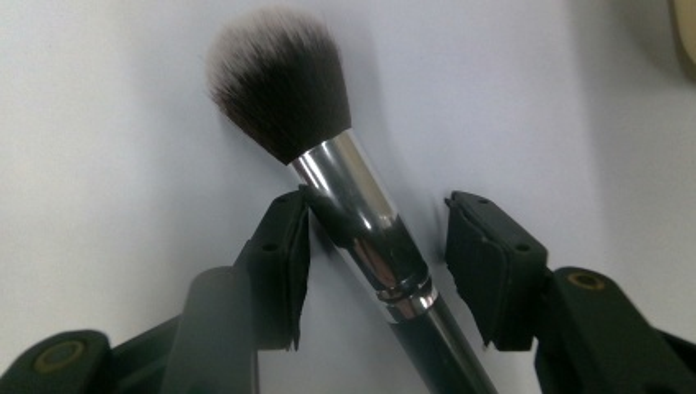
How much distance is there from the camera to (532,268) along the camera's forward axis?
67 mm

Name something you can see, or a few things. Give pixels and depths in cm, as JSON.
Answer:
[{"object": "makeup brush", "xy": [353, 204], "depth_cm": 9.1}]

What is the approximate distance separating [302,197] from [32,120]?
3.69 inches

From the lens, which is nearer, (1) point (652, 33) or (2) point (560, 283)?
(2) point (560, 283)

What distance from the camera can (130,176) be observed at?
0.112 meters

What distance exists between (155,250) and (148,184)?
0.021 metres

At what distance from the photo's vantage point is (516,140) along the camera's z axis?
0.107m

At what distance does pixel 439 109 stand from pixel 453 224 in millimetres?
37

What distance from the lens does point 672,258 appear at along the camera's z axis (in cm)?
10.9

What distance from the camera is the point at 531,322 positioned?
0.071 meters

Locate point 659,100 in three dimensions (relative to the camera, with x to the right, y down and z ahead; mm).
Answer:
(92, -29, 104)

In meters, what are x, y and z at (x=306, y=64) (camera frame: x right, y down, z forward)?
(-0.010, -0.032, 0.086)

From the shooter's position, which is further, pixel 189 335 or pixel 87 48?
pixel 87 48

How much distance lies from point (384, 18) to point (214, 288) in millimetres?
88

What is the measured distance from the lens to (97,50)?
10.8 cm

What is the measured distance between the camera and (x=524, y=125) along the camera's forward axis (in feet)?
0.349

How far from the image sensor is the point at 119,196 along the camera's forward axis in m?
0.112
